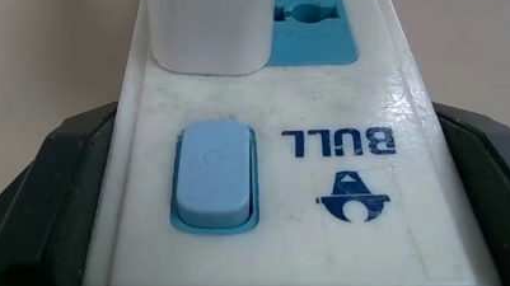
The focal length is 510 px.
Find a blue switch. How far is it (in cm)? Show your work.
Position in the image: (214, 179)
Endpoints: (175, 173), (253, 175)
Size in pixels = sqrt((253 - 175)^2 + (175 - 173)^2) = 78 px
Actual size ≈ 1.2 cm
Depth = focal length * actual size / size in pixels = 510 * 1.2 / 78 = 7.8 cm
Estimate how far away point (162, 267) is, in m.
0.068
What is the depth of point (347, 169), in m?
0.079
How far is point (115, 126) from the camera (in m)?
0.090
